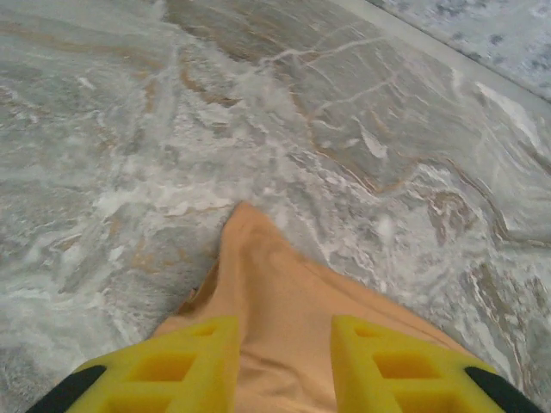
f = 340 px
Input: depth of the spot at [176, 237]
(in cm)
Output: 23.0 cm, roughly.
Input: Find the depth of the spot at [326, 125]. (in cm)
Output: Roughly 26.8 cm.
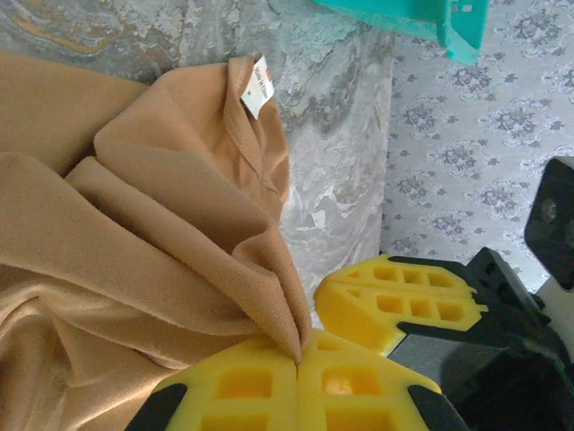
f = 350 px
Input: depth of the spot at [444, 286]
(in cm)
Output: 15.2 cm, roughly.
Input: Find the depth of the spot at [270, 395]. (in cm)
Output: Roughly 6.2 cm.
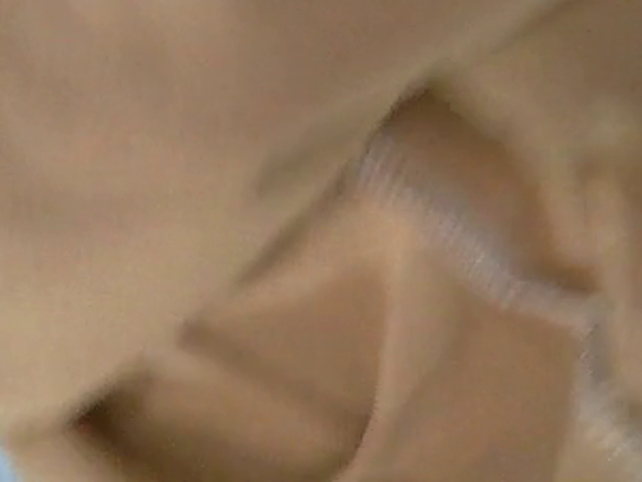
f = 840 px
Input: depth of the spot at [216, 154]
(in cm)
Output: 16.1 cm, roughly.
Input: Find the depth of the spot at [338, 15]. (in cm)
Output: Roughly 15.0 cm.
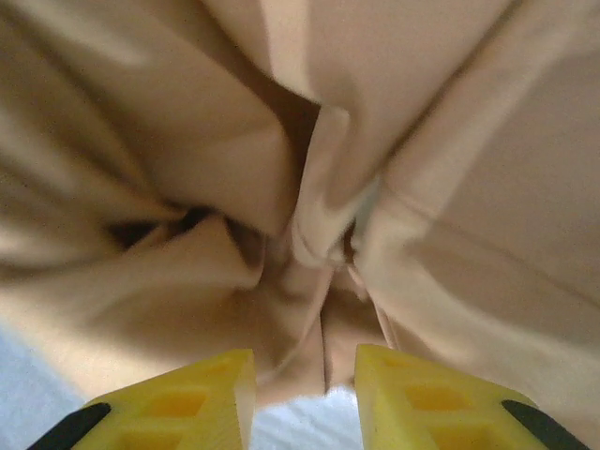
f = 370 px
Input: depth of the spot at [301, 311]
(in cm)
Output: 15.0 cm, roughly.
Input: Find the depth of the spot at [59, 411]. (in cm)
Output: Roughly 25.7 cm.
